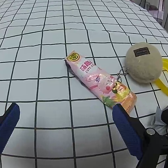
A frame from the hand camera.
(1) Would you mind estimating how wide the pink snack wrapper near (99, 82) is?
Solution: 3.4 cm
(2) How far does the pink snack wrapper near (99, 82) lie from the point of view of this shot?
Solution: 16.7 cm
